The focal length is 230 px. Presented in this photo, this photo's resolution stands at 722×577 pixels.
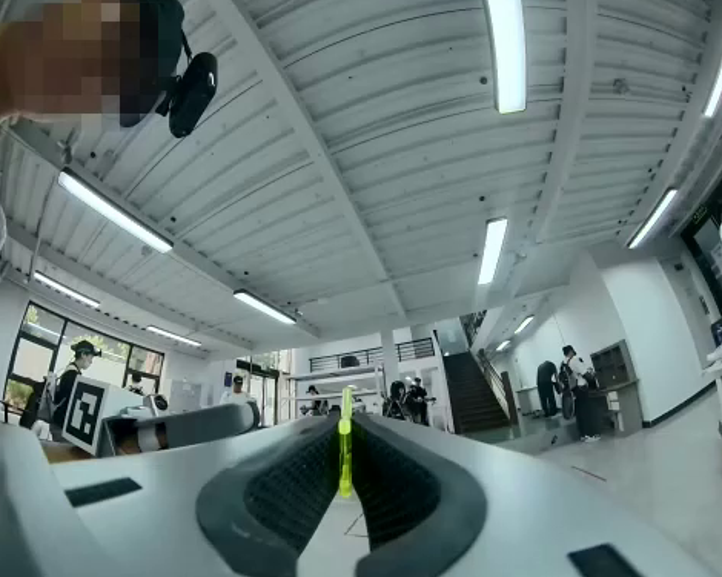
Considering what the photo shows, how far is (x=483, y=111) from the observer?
4.901ft

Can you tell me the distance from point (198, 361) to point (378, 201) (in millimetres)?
6218

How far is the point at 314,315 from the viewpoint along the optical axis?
14.311ft

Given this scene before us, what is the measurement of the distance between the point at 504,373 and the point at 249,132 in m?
6.687

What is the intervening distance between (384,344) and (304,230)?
304.5cm

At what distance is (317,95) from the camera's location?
1.379 m

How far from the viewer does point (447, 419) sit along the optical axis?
218.81 inches

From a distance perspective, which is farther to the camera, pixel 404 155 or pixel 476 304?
pixel 476 304

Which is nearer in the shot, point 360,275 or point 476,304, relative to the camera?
point 360,275

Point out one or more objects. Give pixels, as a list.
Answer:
- stick (344, 462)

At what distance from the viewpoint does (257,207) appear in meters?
2.132

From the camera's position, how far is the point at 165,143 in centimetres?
136.5

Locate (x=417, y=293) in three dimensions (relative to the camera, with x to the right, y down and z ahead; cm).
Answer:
(98.8, 9.1, 403.1)

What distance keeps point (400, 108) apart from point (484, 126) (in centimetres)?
73.5

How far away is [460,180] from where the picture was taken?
6.848 ft

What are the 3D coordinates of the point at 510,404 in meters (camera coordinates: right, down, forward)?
(3.684, 2.765, 4.748)

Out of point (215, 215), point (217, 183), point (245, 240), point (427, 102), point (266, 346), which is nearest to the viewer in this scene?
point (427, 102)

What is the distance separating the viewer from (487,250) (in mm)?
2326
